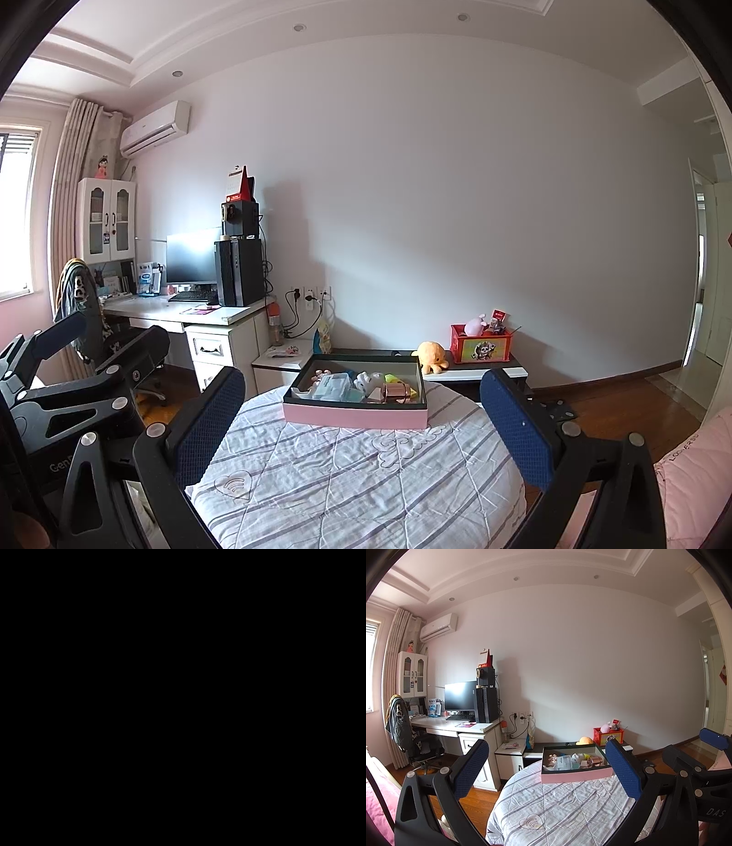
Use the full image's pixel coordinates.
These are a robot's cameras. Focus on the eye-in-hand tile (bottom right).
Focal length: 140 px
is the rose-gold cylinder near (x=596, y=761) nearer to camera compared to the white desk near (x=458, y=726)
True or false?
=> true
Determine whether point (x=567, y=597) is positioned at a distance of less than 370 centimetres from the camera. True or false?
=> true
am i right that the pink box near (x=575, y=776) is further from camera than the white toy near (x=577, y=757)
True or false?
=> false
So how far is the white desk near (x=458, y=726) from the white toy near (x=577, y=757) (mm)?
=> 1193 millimetres
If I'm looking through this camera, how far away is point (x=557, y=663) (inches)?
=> 63.5 inches
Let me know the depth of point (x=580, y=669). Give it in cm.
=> 160.4 centimetres
